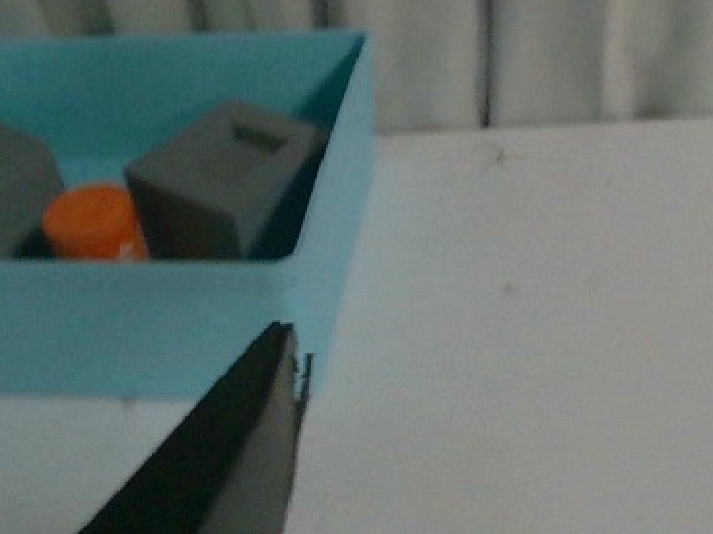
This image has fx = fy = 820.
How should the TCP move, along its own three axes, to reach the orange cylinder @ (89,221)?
left: 18.6 cm, down: 18.6 cm and forward: 28.7 cm
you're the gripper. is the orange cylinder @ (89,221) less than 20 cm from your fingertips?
no
